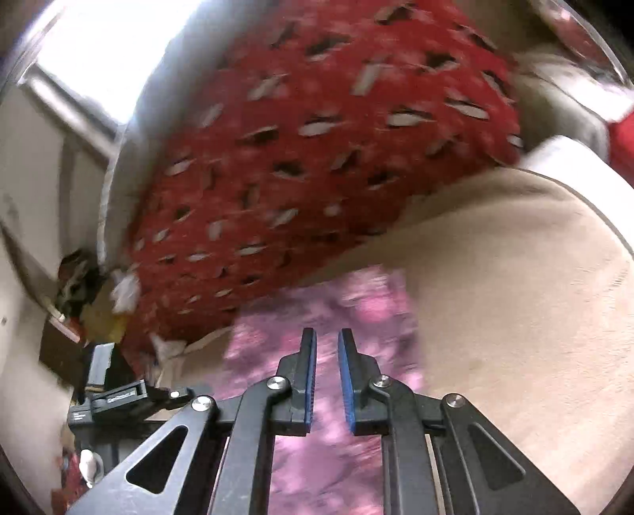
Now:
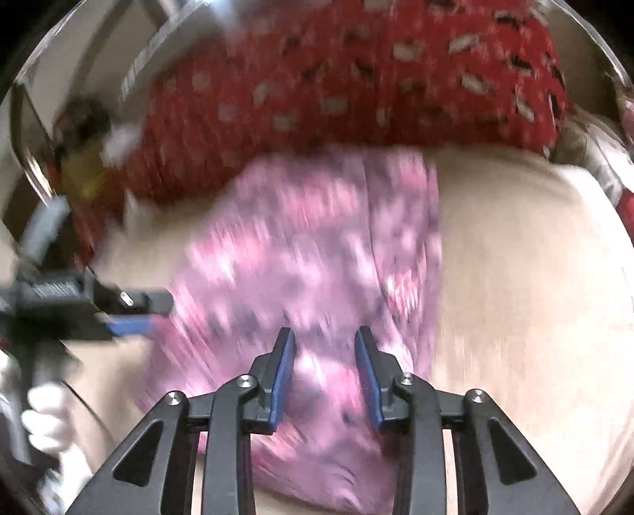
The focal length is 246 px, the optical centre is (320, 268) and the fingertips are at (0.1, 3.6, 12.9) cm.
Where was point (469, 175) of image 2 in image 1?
[436, 256]
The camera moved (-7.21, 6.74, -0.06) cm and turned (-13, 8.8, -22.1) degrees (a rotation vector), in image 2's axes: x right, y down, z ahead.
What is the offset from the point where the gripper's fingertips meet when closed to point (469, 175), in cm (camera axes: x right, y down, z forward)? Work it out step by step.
Same point in image 1: (436, 256)
Lens distortion: too large to triangulate
Estimated depth ≈ 19.7 cm
Right of the camera ≈ 14.7 cm
Down from the camera ≈ -9.2 cm
From the fingertips = (right, down, depth) − fingertips = (14.7, -9.2, 19.7) − (0.1, 3.6, 12.9) = (14.6, -12.8, 6.8) cm
Is that point where the fingertips would close? no
